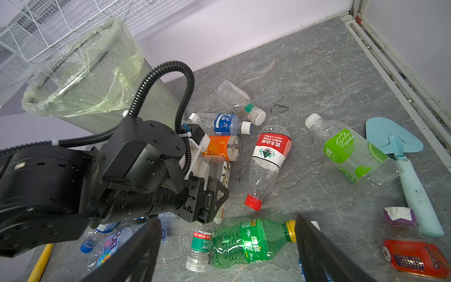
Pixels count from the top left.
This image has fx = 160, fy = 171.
**To check whether a tray fits between them, you run a ruler from the pale blue trowel toward the green bottle near (249, 242). Which way in the picture does it point, right or left?**
left

**If you nudge a selection box from the pale blue trowel to the green bottle near (249, 242) on this image using arrow keys, do you press right or left?**
left

**Would the white-capped bottle near (232, 96) lead if the pale blue trowel and the white-capped bottle near (232, 96) got reeled in toward the camera together?**
no

